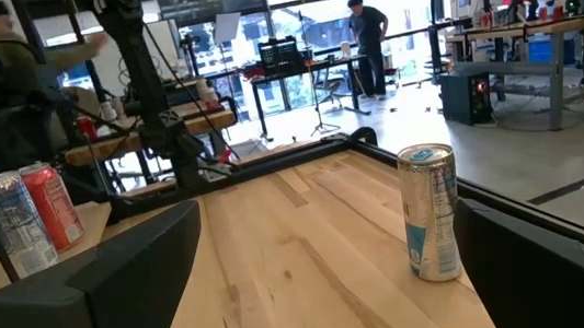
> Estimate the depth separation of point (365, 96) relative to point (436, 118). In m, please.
It's 0.69 metres deeper.
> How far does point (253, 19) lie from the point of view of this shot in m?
Roughly 4.19 metres from the viewpoint.
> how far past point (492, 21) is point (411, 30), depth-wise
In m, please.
1.31 metres, approximately.
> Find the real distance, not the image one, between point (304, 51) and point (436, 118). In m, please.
Around 1.61 metres, point to point.
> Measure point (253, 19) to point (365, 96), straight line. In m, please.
Estimated: 1.64 metres.
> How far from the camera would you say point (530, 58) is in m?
The camera is 3.11 metres from point (530, 58).
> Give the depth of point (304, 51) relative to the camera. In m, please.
Estimated at 3.94 metres.
